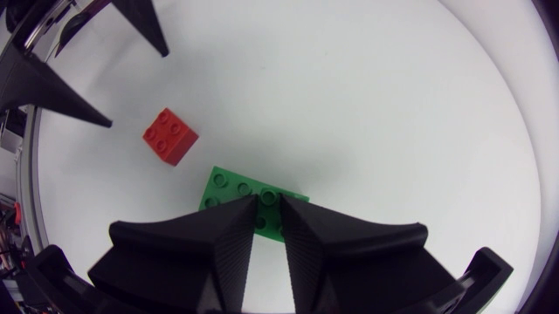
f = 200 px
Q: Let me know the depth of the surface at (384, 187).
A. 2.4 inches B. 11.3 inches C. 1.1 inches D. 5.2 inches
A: D. 5.2 inches
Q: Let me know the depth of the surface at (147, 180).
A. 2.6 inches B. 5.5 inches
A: B. 5.5 inches
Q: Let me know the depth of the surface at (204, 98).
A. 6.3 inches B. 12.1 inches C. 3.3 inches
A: A. 6.3 inches
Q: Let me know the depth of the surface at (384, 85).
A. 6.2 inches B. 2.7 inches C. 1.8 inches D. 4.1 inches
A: A. 6.2 inches
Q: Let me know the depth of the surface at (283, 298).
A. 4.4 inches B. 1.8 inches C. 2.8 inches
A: A. 4.4 inches
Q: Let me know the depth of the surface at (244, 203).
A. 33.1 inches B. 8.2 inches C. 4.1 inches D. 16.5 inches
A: C. 4.1 inches
